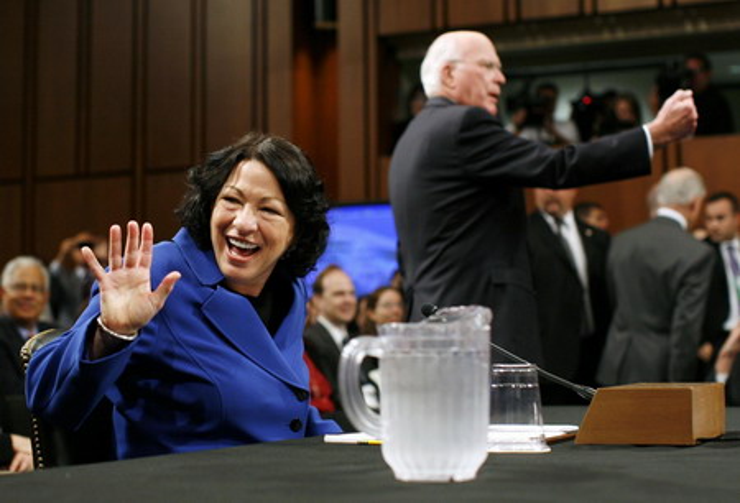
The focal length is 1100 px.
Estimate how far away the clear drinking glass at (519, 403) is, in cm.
145.7
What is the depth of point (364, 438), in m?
1.572
